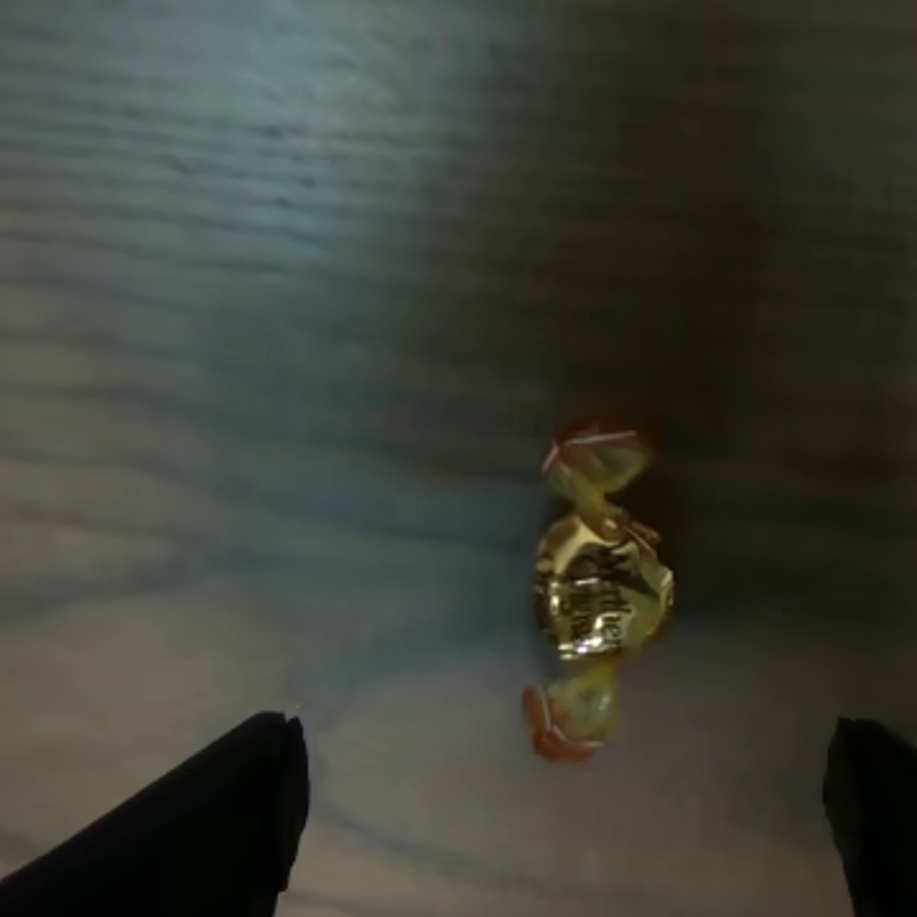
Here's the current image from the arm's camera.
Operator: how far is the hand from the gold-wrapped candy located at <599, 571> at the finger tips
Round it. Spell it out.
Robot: three centimetres
